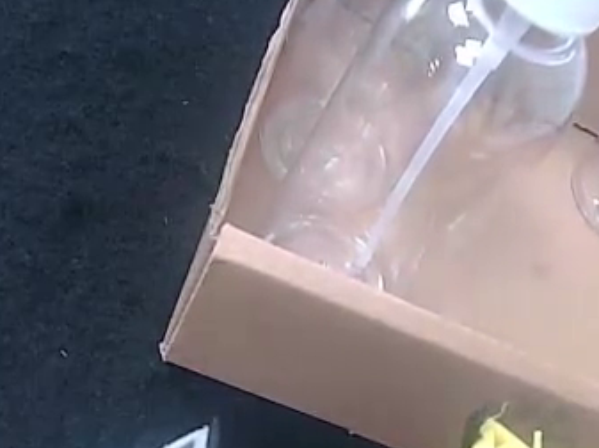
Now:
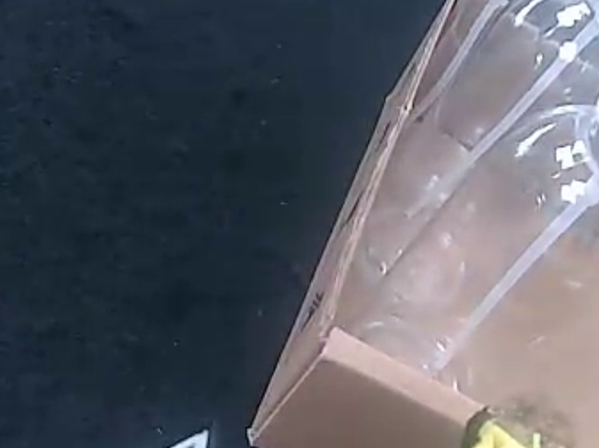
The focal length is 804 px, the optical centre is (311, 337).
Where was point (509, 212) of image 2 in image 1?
[408, 84]
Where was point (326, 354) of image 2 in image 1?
[222, 256]
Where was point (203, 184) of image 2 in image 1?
[95, 86]
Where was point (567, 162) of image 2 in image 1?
[460, 20]
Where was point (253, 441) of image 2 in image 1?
[165, 356]
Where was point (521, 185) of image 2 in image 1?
[414, 50]
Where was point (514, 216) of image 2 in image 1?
[414, 88]
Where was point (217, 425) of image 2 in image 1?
[127, 343]
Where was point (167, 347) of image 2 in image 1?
[67, 265]
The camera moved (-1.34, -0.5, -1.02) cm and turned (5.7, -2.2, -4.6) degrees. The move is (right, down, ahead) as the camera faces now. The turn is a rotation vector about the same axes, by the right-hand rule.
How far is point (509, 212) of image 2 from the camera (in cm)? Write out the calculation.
In image 1: (408, 84)
Lens distortion: small
With the camera's turn undone = (408, 84) rotated by (-5.7, 2.2, 4.6) degrees = (453, 178)
Parallax in x = 453 - 509 = -56 px
Pixels from centre = 453 - 311 = 142 px
Depth = (focal length · move right - pixels from centre · move ahead) / parallax = (804 · (-1.34) - 142 · (-1.02)) / (-56) = (-1077.36 - (-144.84)) / (-56) = -932.52 / (-56) = 16.7 cm
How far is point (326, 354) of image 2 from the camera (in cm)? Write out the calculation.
In image 1: (222, 256)
Lens distortion: small
With the camera's turn undone = (222, 256) rotated by (-5.7, 2.2, 4.6) degrees = (257, 331)
Parallax in x = 257 - 326 = -69 px
Pixels from centre = 257 - 311 = -54 px
Depth = (focal length · move right - pixels from centre · move ahead) / parallax = (804 · (-1.34) - (-54) · (-1.02)) / (-69) = (-1077.36 - 55.08) / (-69) = -1132.44 / (-69) = 16.4 cm
